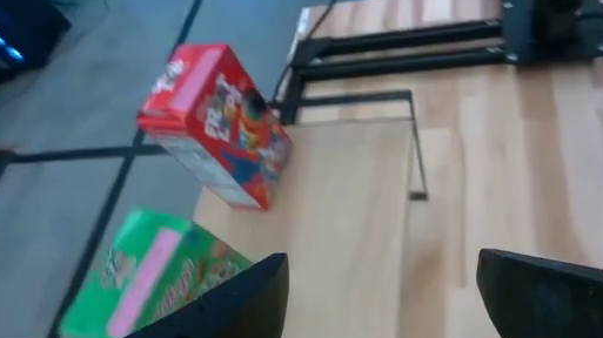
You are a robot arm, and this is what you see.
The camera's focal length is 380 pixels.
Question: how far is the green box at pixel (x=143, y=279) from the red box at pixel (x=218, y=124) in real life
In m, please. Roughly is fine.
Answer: 0.12

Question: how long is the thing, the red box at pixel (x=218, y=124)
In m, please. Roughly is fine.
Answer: 0.13

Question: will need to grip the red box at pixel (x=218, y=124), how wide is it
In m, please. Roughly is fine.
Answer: 0.08

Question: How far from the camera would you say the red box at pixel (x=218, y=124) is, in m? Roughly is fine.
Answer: 0.27

